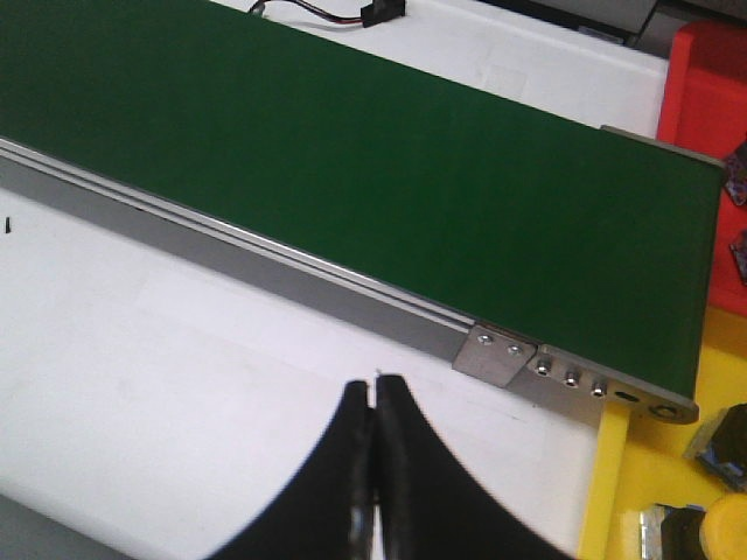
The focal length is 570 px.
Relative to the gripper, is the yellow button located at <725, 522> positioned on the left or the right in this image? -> right
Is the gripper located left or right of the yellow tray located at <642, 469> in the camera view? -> left
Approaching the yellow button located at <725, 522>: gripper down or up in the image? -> down
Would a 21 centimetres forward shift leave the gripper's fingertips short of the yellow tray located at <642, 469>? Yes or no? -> no
